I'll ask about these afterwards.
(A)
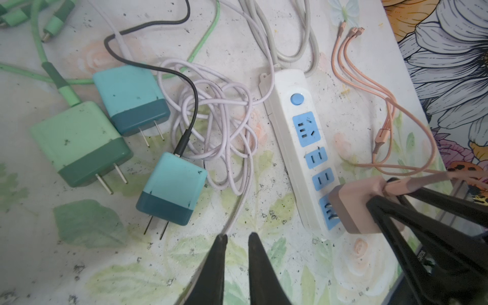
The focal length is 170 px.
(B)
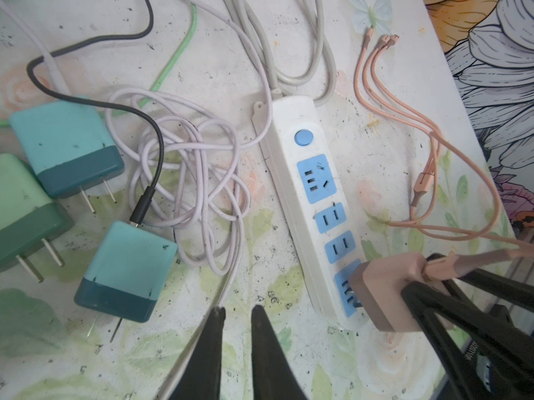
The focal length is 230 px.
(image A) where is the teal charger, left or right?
left
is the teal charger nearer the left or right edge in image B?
left
